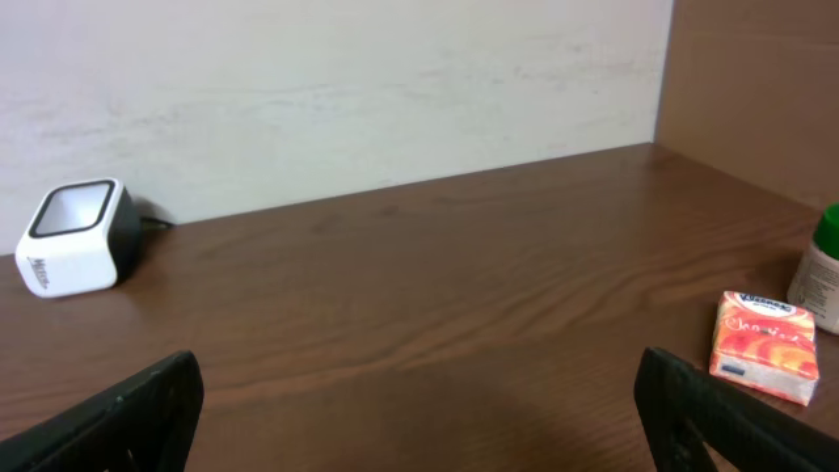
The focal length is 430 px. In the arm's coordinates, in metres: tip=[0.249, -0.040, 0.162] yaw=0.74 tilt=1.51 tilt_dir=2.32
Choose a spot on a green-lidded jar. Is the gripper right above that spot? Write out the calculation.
Green-lidded jar: pixel (814, 289)
Where the gripper would land: below the picture
Offset right in the picture ≈ 0.279 m
Offset up in the picture ≈ 0.191 m
Picture right, in the arm's axes = (cos(yaw), sin(yaw)) = (cos(0.74), sin(0.74)) = (0.738, 0.674)
Picture up, in the arm's axes = (-sin(yaw), cos(yaw)) = (-0.674, 0.738)
Move = offset right × picture right + offset up × picture up = 0.279 × (0.738, 0.674) + 0.191 × (-0.674, 0.738) = (0.077, 0.329) m
Goal = tip + move = (0.249, -0.040) + (0.077, 0.329) = (0.326, 0.289) m
Distance to move = √(0.077² + 0.329²) = 0.338 m
Lined up (within 0.02 m)? 0.338 ≥ 0.02, so no
